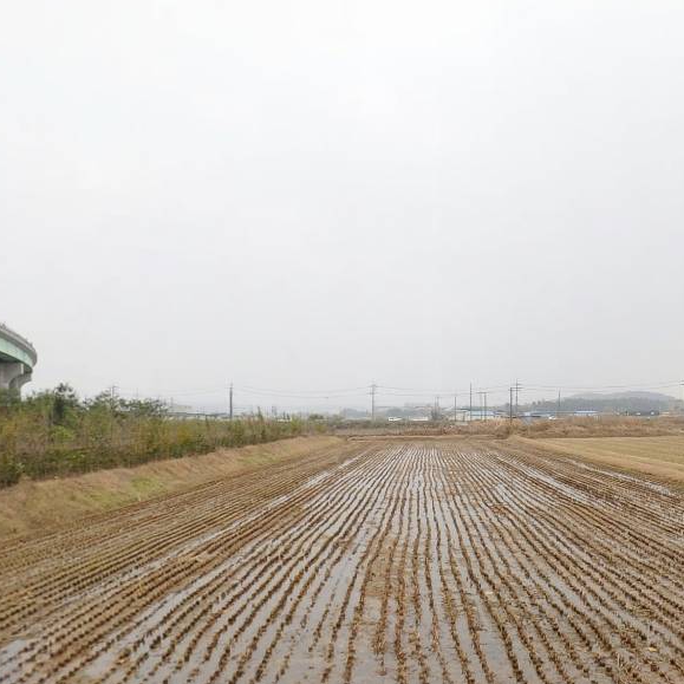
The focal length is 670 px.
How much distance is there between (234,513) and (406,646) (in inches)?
515

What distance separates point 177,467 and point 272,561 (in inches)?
762

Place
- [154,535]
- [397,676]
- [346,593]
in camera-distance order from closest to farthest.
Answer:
[397,676] < [346,593] < [154,535]

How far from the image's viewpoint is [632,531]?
14.8m

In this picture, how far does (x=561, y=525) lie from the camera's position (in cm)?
1601

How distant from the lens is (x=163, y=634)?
856 cm

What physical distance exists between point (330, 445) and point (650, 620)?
57352 millimetres

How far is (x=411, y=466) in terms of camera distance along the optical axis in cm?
3811

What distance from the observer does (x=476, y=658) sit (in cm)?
719

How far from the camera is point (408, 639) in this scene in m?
7.99

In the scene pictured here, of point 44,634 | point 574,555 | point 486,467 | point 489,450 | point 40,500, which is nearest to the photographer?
point 44,634

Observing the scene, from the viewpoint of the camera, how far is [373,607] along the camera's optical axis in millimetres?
9472

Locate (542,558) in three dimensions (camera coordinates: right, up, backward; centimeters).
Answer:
(395, -426, -1222)

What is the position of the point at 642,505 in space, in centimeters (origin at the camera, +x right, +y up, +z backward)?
(938, -513, -1931)

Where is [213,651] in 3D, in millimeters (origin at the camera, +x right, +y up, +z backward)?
(-1508, -3768, -7898)

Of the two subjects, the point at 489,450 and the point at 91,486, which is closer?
the point at 91,486

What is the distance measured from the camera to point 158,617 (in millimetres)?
9365

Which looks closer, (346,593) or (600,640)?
(600,640)

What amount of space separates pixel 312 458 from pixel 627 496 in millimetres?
28444

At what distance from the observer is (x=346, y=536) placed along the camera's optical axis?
15478 mm

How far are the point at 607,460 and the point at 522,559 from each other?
28.8m

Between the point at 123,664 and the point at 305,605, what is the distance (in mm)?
2915

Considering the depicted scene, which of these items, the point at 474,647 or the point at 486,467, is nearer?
the point at 474,647
